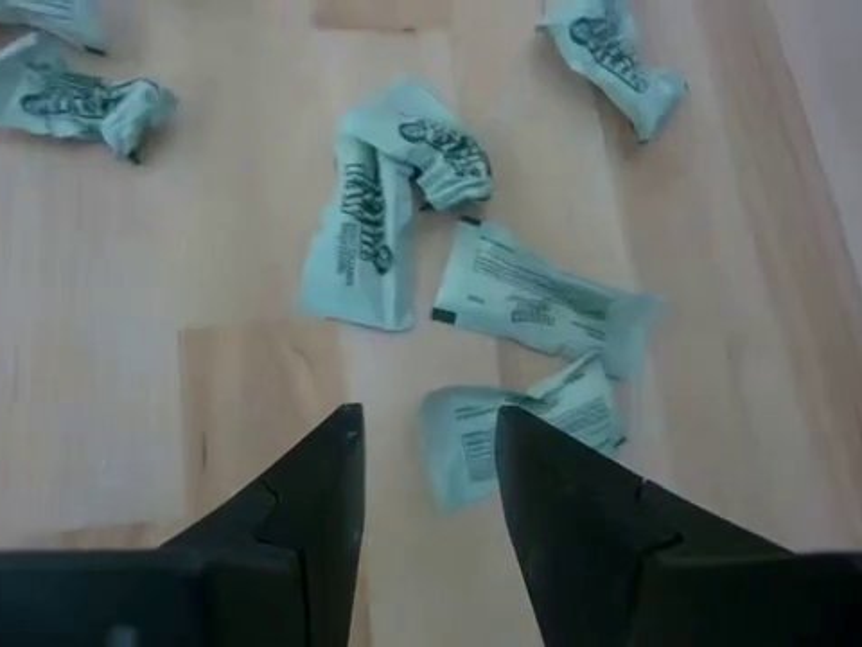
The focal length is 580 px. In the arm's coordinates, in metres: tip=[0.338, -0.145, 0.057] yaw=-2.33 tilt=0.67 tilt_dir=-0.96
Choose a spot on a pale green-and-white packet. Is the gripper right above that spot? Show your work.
Pale green-and-white packet: at (42, 99)
Going straight down, the gripper lands at: (390, 453)
Gap right in the image ≈ -0.098 m
Gap up in the image ≈ 0.092 m
Image right, in the arm's axes = (cos(yaw), sin(yaw)) = (cos(-2.33), sin(-2.33)) = (-0.688, -0.725)
Image up, in the arm's axes = (-sin(yaw), cos(yaw)) = (0.725, -0.688)
Move = gap right × image right + gap up × image up = -0.098 × (-0.688, -0.725) + 0.092 × (0.725, -0.688) = (0.134, 0.008) m
Target = tip + move = (0.338, -0.145) + (0.134, 0.008) = (0.472, -0.137) m
Length of the move = √(0.134² + 0.008²) = 0.134 m
Lined up (within 0.02 m)? 0.134 ≥ 0.02, so no
